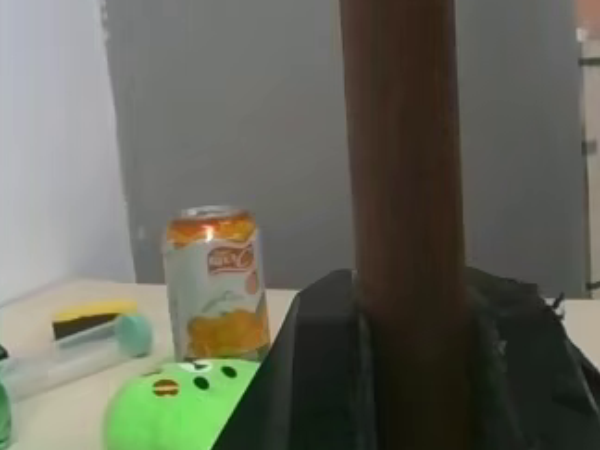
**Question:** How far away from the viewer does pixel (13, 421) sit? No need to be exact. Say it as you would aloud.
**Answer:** four hundred seventy millimetres

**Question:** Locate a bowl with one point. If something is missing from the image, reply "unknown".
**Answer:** unknown

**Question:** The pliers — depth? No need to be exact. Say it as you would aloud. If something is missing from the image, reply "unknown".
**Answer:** unknown

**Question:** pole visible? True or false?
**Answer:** true

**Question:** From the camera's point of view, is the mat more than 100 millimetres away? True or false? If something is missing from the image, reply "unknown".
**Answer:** unknown

